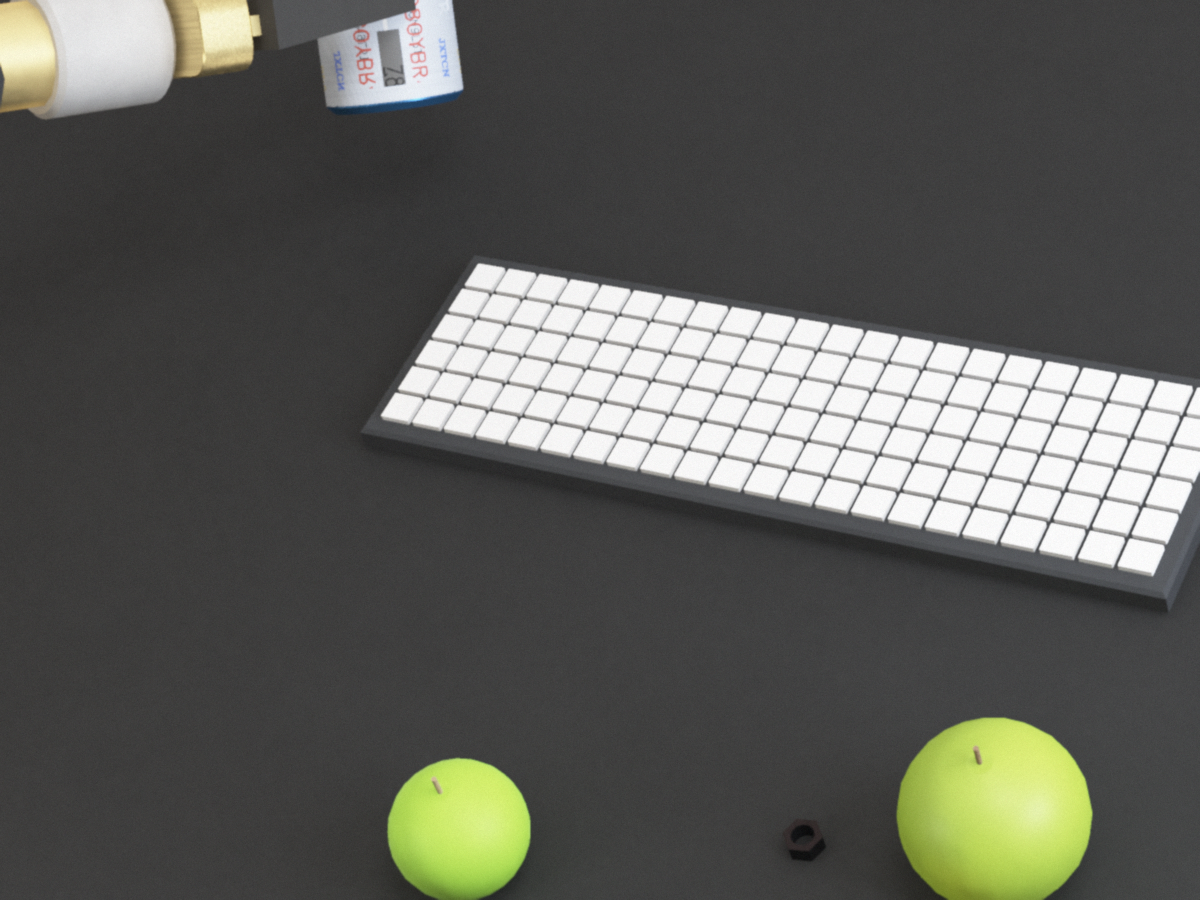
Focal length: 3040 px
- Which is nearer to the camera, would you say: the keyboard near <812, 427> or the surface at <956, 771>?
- Should be the surface at <956, 771>.
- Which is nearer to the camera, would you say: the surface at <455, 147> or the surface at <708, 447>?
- Should be the surface at <708, 447>.
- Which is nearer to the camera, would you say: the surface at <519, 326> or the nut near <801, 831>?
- Should be the nut near <801, 831>.
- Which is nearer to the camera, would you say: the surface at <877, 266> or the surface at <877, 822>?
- Should be the surface at <877, 822>.
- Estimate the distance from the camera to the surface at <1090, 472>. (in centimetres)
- Close to 141 cm.
